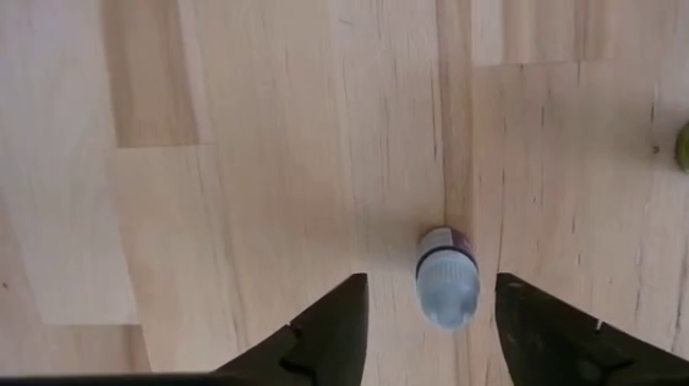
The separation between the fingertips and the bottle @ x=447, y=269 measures 7 millimeters.
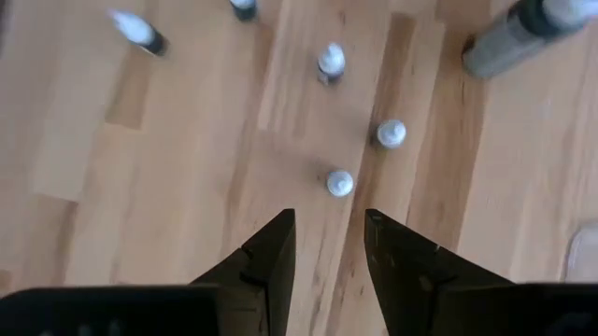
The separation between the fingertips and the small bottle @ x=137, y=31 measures 201 millimeters.
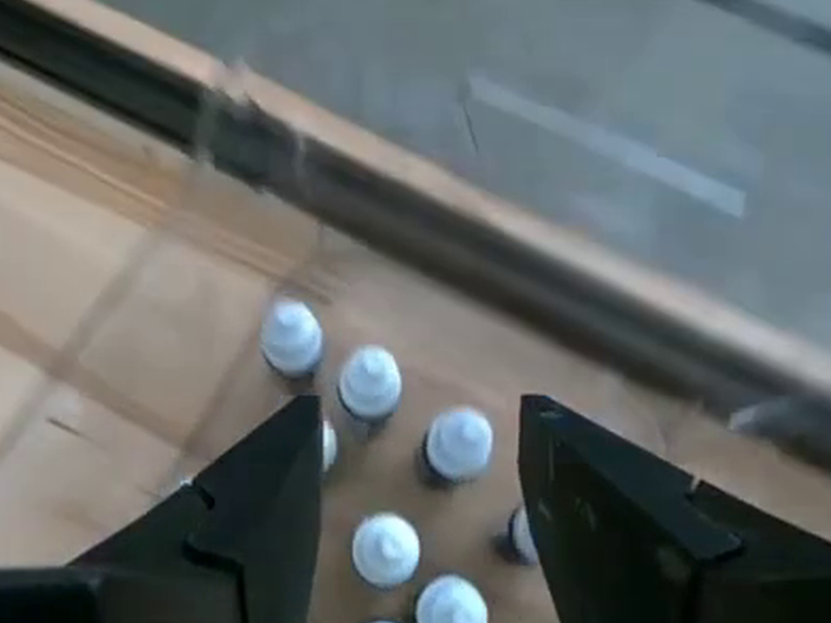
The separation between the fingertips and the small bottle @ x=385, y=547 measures 83 millimeters.
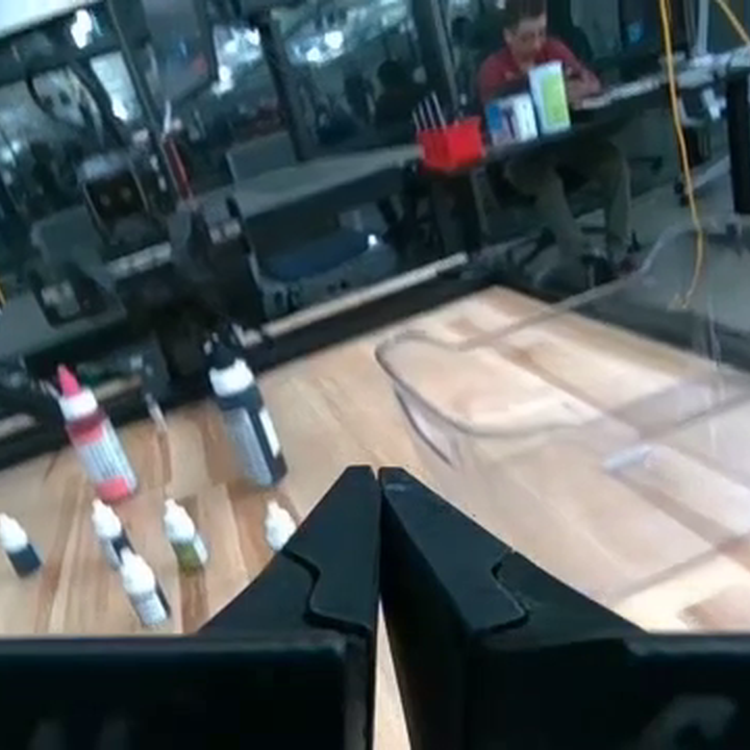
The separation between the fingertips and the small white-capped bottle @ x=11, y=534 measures 444 millimeters.
